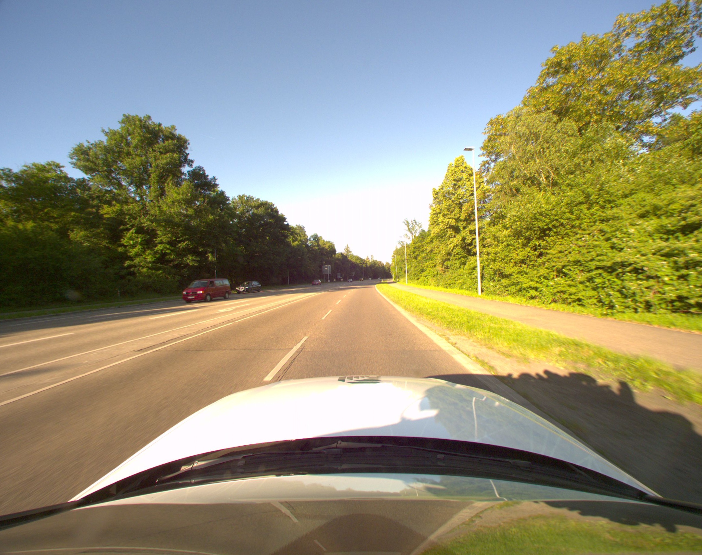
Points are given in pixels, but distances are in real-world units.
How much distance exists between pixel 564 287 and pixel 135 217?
4118 cm

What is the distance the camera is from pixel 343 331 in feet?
24.7

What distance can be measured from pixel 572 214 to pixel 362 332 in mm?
10996

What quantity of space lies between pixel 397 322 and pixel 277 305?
878cm

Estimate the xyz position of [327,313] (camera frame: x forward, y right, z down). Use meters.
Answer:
(11.71, -1.28, 1.63)

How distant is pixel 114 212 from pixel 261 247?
20344 millimetres

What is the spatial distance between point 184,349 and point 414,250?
52.1m

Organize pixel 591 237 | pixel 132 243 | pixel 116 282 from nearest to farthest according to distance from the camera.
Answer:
pixel 591 237 < pixel 116 282 < pixel 132 243

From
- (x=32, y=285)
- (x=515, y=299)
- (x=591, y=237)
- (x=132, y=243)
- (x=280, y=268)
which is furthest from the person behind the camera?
(x=280, y=268)

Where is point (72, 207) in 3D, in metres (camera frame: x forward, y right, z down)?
(28.47, -30.76, -7.28)

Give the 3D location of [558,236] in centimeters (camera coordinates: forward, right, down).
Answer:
(1191, 920, -177)

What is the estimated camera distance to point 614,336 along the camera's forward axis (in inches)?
239

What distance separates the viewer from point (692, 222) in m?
6.93

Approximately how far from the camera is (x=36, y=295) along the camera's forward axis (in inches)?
794

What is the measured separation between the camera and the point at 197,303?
2015 centimetres

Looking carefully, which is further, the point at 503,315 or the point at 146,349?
the point at 503,315

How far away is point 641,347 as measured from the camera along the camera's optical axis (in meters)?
5.25

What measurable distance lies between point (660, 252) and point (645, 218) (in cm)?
395

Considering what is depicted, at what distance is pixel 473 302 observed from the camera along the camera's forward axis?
14.8 m

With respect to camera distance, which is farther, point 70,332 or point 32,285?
point 32,285

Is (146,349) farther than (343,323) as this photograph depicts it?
No

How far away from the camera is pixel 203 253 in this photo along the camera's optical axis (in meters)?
38.7

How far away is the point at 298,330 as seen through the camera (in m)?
7.69
